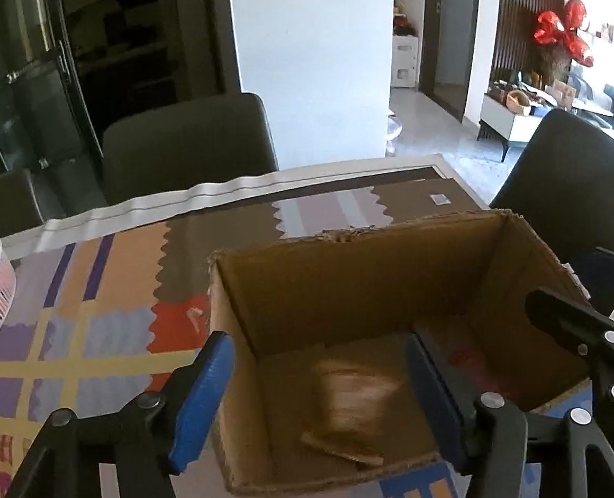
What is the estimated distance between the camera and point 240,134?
2.016 feet

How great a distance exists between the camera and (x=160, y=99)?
266.6cm

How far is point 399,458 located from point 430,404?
0.205 m

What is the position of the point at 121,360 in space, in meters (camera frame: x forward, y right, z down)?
(0.310, -0.211, 0.125)

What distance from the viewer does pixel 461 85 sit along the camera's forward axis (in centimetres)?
286.7

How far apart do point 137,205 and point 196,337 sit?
0.314 meters

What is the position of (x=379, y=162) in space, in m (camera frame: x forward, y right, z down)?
(0.568, 0.131, -0.158)

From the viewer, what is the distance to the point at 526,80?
69.58 inches

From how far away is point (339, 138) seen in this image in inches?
52.95

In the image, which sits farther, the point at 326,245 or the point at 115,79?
the point at 115,79

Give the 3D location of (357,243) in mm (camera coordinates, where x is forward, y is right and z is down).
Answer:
(213, 33, -4)

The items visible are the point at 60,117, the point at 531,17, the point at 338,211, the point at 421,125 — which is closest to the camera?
the point at 338,211

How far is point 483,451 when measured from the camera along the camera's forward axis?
52 millimetres

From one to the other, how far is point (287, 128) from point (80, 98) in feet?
3.145

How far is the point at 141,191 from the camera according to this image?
2.035 ft

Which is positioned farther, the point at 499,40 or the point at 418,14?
the point at 418,14

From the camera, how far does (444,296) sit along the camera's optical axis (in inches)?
11.17

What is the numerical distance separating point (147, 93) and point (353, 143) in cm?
235.7

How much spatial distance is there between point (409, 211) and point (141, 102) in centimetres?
312.4

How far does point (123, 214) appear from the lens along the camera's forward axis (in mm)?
507

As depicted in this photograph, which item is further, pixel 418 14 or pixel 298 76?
pixel 418 14

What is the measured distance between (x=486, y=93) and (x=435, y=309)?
7.701 feet

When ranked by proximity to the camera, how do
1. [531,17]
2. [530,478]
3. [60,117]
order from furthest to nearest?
[531,17], [60,117], [530,478]
